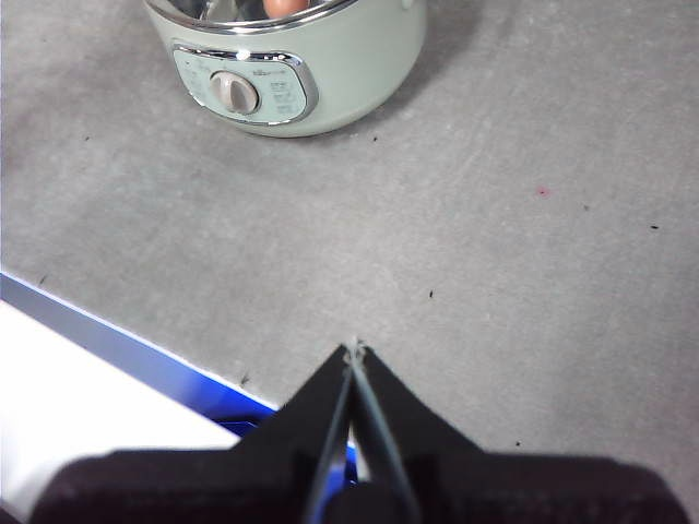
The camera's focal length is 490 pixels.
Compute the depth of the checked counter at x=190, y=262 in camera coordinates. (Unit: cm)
no checked counter in this image

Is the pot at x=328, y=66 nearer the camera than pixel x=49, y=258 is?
yes

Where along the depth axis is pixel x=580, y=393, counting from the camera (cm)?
34.9 cm

